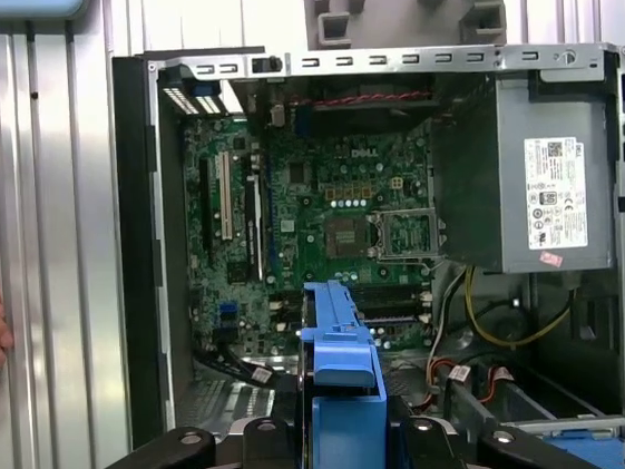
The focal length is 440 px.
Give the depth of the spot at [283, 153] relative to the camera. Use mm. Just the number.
443
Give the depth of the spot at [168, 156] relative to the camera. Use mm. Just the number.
334
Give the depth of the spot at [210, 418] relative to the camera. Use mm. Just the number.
353
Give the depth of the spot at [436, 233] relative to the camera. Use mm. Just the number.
432
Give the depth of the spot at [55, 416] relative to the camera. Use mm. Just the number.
459
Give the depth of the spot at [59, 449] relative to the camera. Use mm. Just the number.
460
